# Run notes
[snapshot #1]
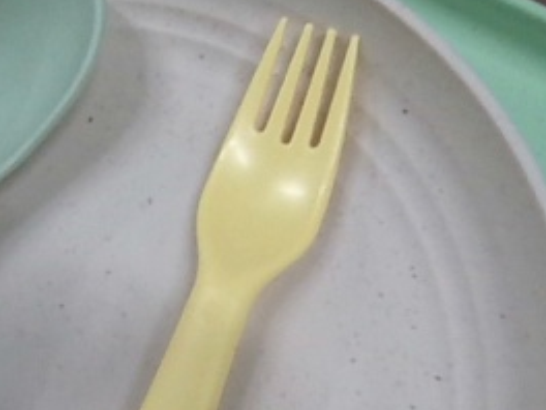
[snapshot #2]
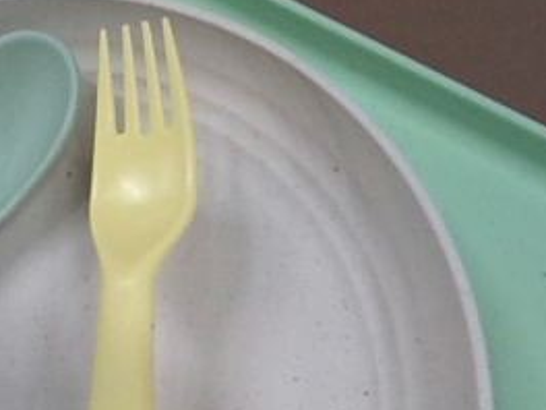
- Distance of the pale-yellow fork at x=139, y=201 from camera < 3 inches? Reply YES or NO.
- NO
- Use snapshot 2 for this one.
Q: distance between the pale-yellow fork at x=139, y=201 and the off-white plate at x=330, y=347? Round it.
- Close to 2 inches.
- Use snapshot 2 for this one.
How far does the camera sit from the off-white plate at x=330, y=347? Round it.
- Approximately 8 inches.
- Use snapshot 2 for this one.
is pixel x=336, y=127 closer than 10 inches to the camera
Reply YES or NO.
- YES
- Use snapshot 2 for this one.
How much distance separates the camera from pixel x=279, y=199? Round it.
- Roughly 8 inches from the viewpoint.
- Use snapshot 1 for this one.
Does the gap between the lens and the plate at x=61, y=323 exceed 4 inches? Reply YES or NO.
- YES
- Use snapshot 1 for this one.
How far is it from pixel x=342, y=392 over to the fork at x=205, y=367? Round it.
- Straight line: 1 inch.
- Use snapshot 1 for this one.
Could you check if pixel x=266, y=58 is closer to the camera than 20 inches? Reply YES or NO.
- YES
